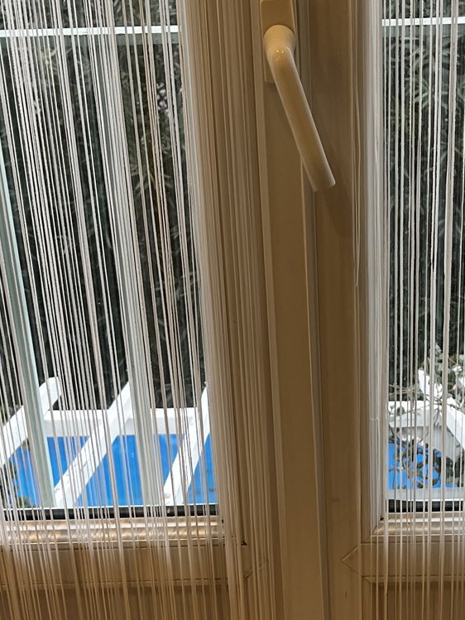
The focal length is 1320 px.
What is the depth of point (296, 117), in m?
1.068
